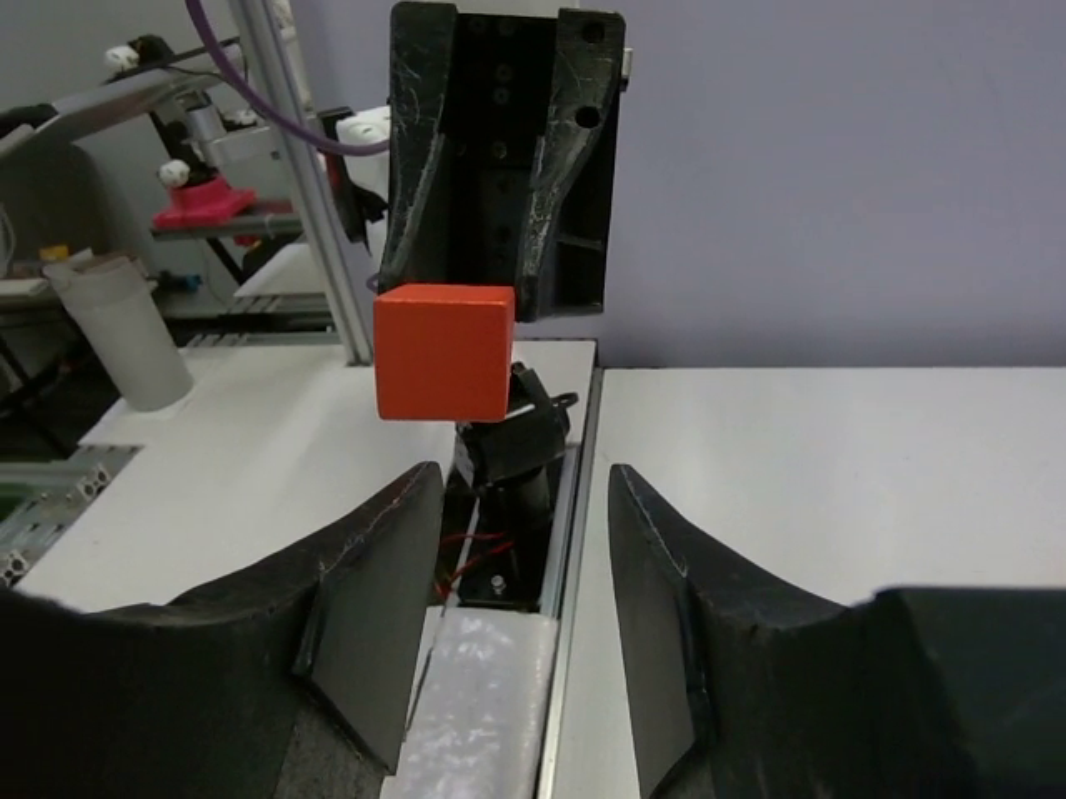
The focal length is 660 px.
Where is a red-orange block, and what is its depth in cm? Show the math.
Location: (442, 337)
Opposite edges: (374, 350), (511, 354)
Size in the image = sqrt((511 - 374)^2 + (354 - 350)^2) = 137 px
Actual size ≈ 3.0 cm
Distance from the camera = focal length * actual size / size in the image = 660 * 3.0 / 137 = 14.5 cm
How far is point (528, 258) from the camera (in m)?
0.169
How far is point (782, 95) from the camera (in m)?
0.627
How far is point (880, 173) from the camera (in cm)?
65.7
